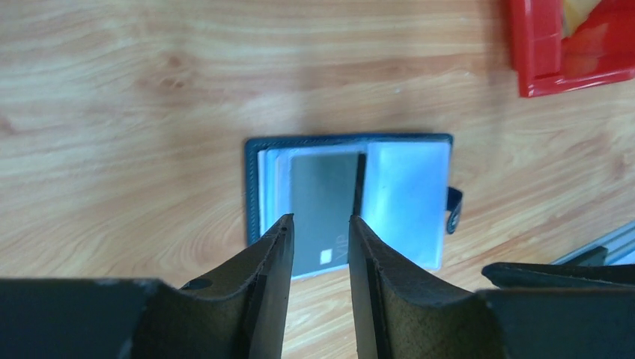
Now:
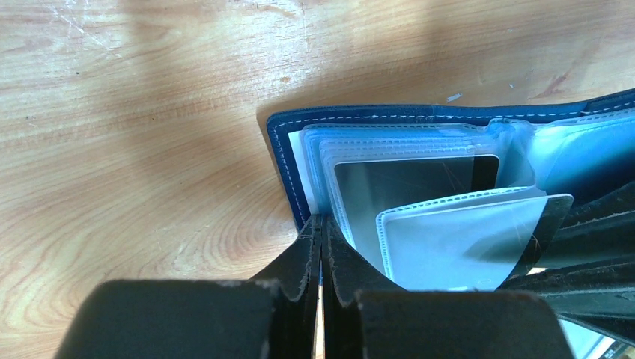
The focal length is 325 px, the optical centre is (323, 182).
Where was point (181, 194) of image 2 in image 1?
[168, 211]
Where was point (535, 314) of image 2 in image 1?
on the gripper
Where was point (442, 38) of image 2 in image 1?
[338, 115]
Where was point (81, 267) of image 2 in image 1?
[97, 260]
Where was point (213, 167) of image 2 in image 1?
[190, 194]
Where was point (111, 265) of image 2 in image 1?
[116, 260]
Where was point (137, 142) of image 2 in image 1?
[144, 175]
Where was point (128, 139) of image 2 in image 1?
[139, 173]
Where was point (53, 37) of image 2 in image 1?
[108, 117]
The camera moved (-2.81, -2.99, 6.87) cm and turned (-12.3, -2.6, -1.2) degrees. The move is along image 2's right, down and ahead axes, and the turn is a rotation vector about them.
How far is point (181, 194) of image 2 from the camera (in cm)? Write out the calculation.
Same point in image 1: (168, 211)
Lens distortion: small
With the camera's turn undone = (168, 211) rotated by (12.3, 2.6, 1.2) degrees = (185, 138)
Parallax in y = 138 - 194 = -56 px
Pixels from centre = 138 - 182 = -44 px
Depth = (focal length * move down - pixels from centre * move ahead) / parallax = (325 * (-2.99) - (-44) * 6.87) / (-56) = (-971.75 - (-302.28)) / (-56) = -669.47 / (-56) = 12.0 cm
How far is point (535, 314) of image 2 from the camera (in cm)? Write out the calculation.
Same point in image 1: it moves with the camera, so can't triangulate
Depth by eye: about 3.1 cm
